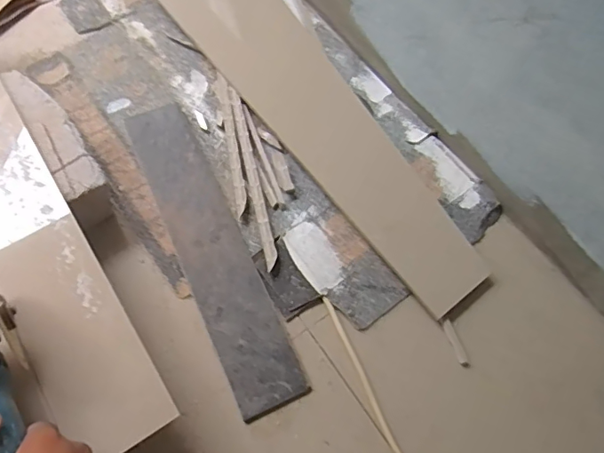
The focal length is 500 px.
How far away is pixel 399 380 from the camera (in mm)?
534

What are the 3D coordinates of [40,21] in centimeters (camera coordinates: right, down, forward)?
(-37.5, -29.3, 70.4)

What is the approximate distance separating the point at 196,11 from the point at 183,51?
0.316 metres

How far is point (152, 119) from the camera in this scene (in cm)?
63.8

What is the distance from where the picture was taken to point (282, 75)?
0.971m

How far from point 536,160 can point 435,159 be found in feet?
0.424

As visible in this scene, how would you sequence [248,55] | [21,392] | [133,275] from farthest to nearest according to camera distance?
1. [248,55]
2. [133,275]
3. [21,392]

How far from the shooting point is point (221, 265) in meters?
0.568

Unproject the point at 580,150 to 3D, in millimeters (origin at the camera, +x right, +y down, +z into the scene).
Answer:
(267, -73, 482)

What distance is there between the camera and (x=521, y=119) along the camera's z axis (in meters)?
0.524

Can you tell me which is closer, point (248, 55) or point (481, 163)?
point (481, 163)

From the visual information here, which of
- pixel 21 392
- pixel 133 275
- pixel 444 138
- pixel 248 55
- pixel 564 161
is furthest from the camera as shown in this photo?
pixel 248 55

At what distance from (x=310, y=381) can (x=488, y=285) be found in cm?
23.4

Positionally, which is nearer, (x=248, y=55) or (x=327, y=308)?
(x=327, y=308)

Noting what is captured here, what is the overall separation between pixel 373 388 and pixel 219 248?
0.756ft

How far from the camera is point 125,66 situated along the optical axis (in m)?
0.674

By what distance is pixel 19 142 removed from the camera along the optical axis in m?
0.534

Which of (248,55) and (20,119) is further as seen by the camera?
(248,55)

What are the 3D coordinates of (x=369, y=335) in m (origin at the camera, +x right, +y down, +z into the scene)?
(0.075, 0.120, 0.551)

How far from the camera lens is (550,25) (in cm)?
44.7

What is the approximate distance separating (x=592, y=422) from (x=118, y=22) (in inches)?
30.09

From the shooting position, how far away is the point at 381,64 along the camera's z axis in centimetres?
67.9

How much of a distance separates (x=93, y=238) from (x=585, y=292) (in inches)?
22.17
